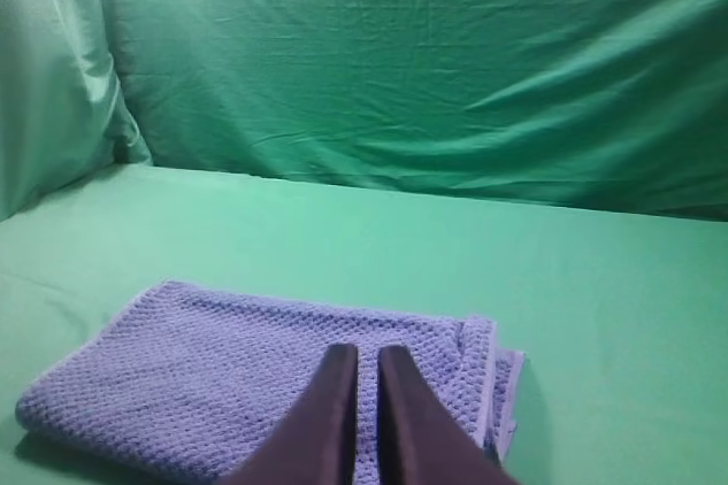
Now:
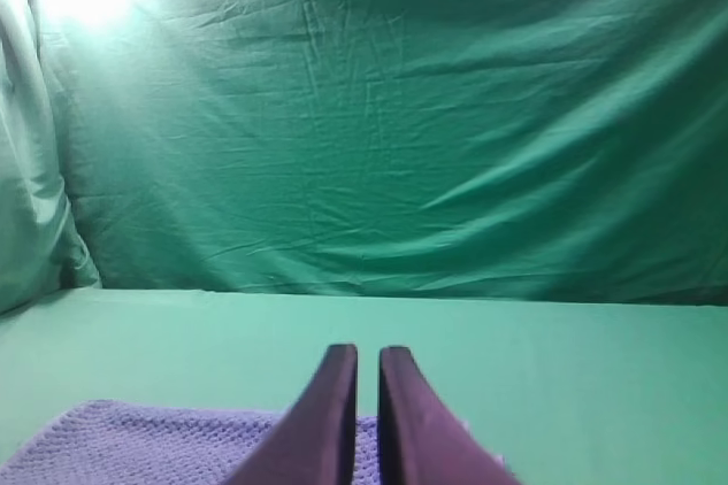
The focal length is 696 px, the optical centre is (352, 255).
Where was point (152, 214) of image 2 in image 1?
[199, 96]
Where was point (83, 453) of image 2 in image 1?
[163, 328]
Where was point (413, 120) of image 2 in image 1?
[464, 18]
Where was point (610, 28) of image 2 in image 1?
out of view
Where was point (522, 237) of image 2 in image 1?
[561, 142]
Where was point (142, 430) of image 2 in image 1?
[211, 311]
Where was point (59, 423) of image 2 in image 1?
[139, 301]
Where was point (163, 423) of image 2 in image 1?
[229, 306]
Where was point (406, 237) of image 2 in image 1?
[447, 135]
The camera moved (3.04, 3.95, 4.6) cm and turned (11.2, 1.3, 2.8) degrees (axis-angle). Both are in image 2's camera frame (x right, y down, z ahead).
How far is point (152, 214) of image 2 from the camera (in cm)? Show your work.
Match in image 1: (199, 96)
Lens distortion: small
With the camera's turn undone = (199, 96) rotated by (-11.2, -1.3, -2.8) degrees = (182, 242)
Shift in x = 182 - 152 = 30 px
Pixels from centre = 182 - 352 = -170 px
Depth = (focal length * move right - pixels from centre * move ahead) / shift = (696 * 3.04 - (-170) * 4.6) / 30 = (2115.84 - (-782)) / 30 = 2897.84 / 30 = 96.6 cm
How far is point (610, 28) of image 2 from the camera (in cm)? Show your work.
Match in image 1: out of view, so can't triangulate
Depth ~ 69.4 cm
